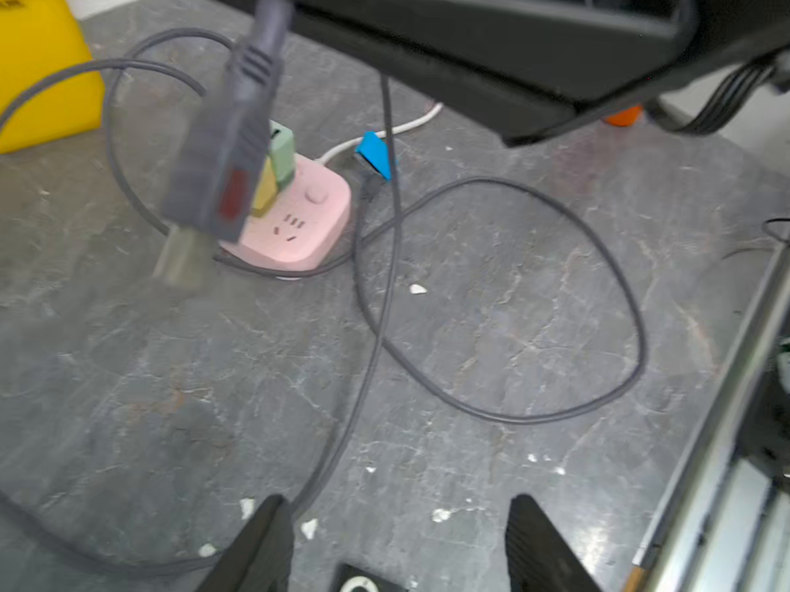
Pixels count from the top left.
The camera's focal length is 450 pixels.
Question: Looking down from my wrist, is the pink power strip at (x=298, y=223) off to my left?
Answer: yes

Question: Checking: how far is the pink power strip at (x=298, y=223) from my camera right now (cm)? No need to be exact. Reply in plain English.
Answer: Roughly 35 cm.

